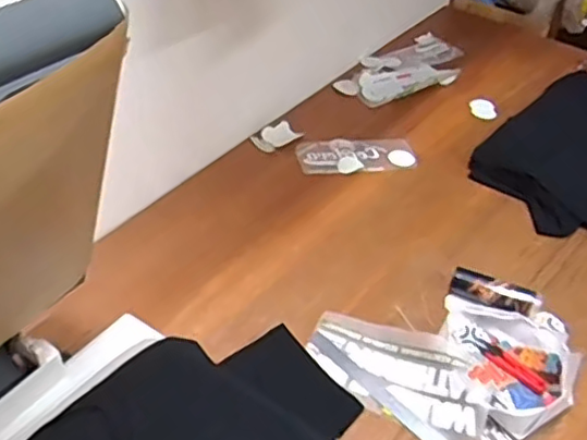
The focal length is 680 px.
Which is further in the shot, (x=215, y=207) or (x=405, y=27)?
(x=405, y=27)

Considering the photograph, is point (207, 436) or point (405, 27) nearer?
point (207, 436)

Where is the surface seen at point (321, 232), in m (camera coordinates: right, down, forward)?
(0.051, 0.022, 1.197)

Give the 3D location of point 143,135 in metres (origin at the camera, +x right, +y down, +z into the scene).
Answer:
(-0.271, -0.153, 1.228)

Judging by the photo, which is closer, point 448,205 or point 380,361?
point 380,361

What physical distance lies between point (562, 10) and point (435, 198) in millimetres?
873

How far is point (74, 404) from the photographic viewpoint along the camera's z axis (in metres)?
0.807

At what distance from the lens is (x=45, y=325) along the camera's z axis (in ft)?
3.363

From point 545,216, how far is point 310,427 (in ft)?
2.224

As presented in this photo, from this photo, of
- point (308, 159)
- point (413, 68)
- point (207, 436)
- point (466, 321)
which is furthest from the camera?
point (413, 68)

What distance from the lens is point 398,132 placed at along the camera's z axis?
4.947ft

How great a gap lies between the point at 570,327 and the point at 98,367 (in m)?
0.722

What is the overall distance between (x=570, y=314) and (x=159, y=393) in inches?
26.49

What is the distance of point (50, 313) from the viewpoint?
1.033 meters

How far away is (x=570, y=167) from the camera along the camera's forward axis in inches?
56.54

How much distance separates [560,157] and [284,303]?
0.742 metres

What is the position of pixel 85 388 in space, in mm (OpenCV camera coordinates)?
(-249, 202, 825)

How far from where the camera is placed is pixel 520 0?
1847mm

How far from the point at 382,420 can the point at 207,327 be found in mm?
298

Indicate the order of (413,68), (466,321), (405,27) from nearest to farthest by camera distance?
(466,321) < (413,68) < (405,27)

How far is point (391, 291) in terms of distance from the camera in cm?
111.1

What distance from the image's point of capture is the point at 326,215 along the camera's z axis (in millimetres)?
1224

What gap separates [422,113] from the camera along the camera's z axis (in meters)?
1.539
